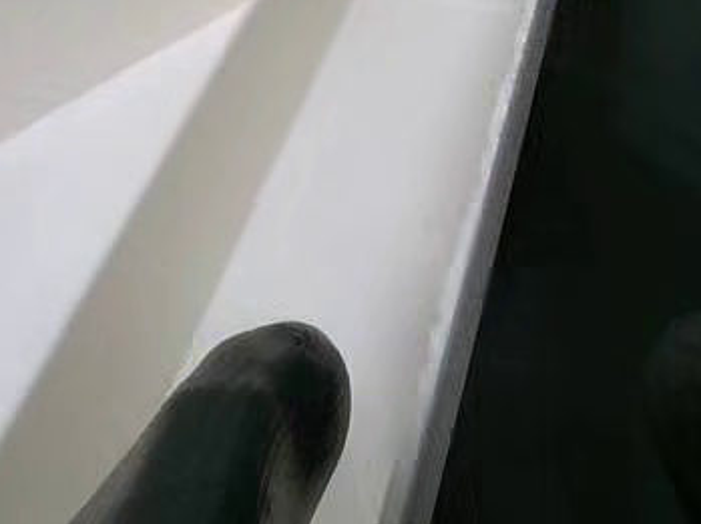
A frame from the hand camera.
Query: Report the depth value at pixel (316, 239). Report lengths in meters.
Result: 0.176 m.
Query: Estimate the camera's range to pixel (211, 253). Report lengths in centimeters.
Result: 16.6 cm.
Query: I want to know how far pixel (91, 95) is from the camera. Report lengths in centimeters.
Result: 21.3 cm.
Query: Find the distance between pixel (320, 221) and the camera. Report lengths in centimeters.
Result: 18.0 cm.
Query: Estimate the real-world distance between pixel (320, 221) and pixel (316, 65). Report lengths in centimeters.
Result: 4.9 cm.
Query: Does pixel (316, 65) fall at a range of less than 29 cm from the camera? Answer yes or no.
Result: Yes.
